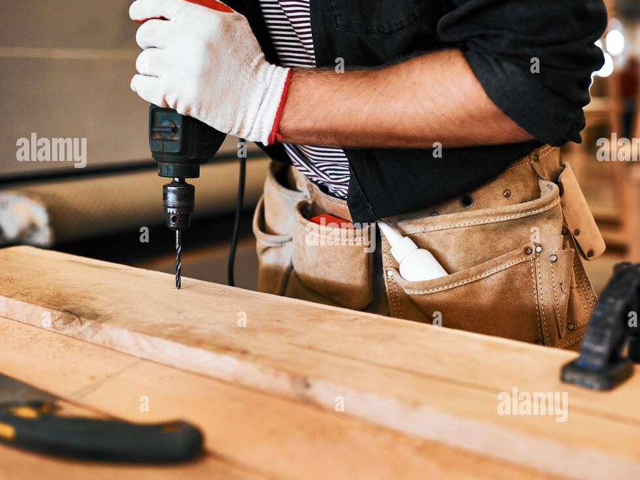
Camera-to-electric drill at (180, 164) range? Round it. Don't use digits.
one hundred eight centimetres
For this image, determine the depth of the white work glove at (207, 62). Round it. Don't use digits.
one hundred three centimetres
Say how far the spot at pixel (449, 420) is from the white work glove at (207, 62). Round it. Don't use digits.
forty-six centimetres
So is the spot at pixel (528, 90) further from the camera than 47 centimetres, would you say? Reply YES or NO.
YES
Depth estimate for the spot at pixel (534, 29), please. Round it. Don't use digits.
ninety-five centimetres
Compare the depth of the spot at pixel (528, 172) and the spot at pixel (449, 420). Which is farther?
the spot at pixel (528, 172)
If you stretched a string from the spot at pixel (528, 172) straight to the electric drill at (180, 164), how long would it be? Round it. Don't use digits.
thirty-seven centimetres
